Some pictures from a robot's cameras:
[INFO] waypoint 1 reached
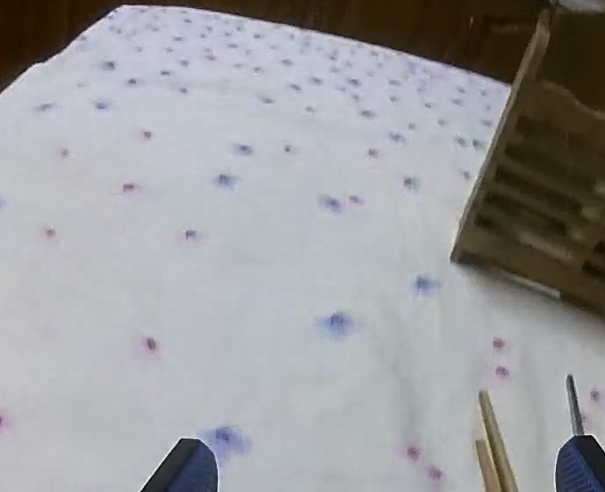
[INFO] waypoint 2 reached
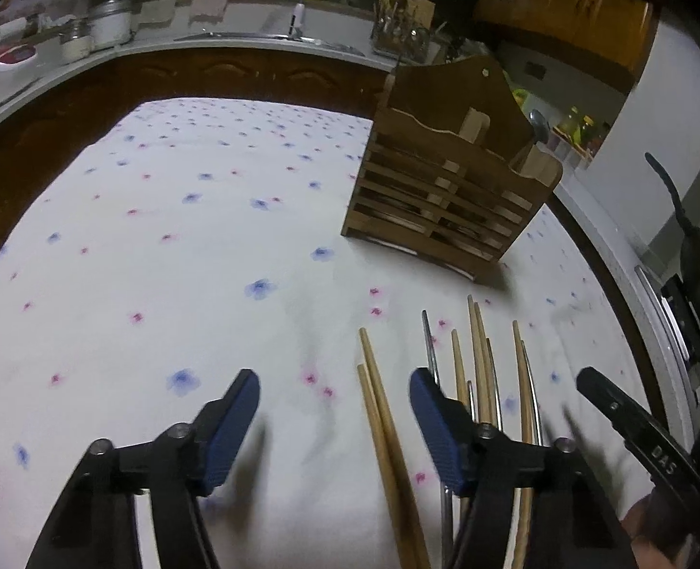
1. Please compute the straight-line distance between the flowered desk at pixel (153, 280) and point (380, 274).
about 16.9 cm
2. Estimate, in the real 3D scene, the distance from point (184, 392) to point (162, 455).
about 8.6 cm
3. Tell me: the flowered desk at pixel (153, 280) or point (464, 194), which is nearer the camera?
the flowered desk at pixel (153, 280)
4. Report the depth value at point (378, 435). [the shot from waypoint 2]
about 15.1 cm
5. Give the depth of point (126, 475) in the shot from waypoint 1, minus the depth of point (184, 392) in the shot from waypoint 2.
4.0 cm
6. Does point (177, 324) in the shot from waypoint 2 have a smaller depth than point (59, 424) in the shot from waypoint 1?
yes
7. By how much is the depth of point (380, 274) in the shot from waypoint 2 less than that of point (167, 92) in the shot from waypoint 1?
15.9 cm
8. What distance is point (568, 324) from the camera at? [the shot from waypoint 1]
about 27.5 cm
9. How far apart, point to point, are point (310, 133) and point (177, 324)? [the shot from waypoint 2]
about 32.2 cm
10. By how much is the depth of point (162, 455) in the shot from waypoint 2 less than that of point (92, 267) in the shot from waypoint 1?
18.8 cm
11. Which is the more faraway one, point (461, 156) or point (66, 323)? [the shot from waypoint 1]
point (461, 156)
